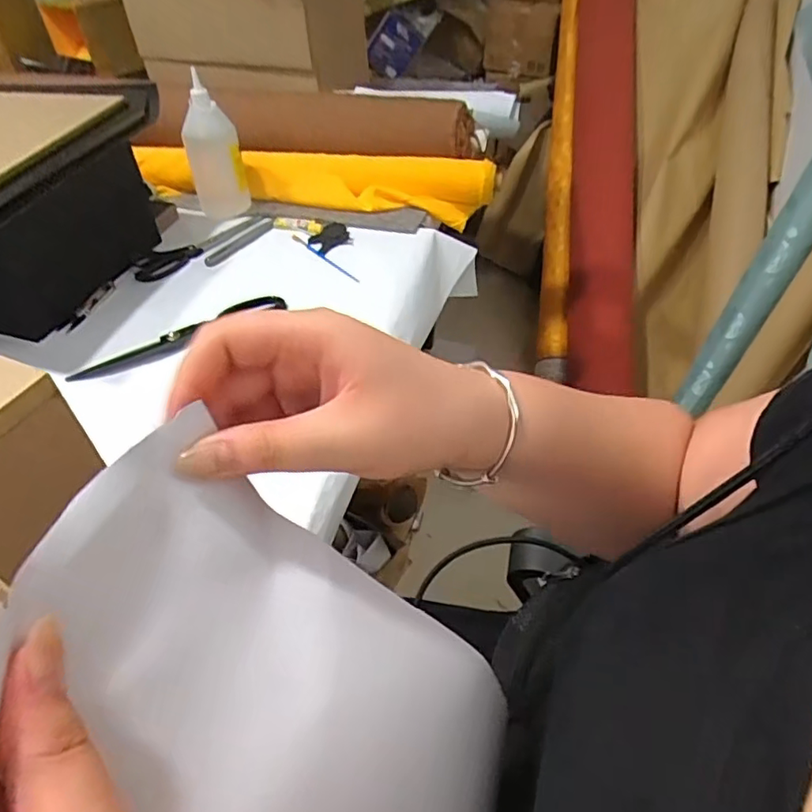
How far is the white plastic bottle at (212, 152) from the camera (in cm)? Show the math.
Edges: (191, 66), (233, 218)
Actual span ≈ 24.0 cm
Span in the image = √((233 − 191)² + (218 − 66)²) = 158 px
Focal length ≈ 580 px
Distance from the camera = focal length × actual span / span in the image = 580 × 24.0 / 158 = 88.1 cm
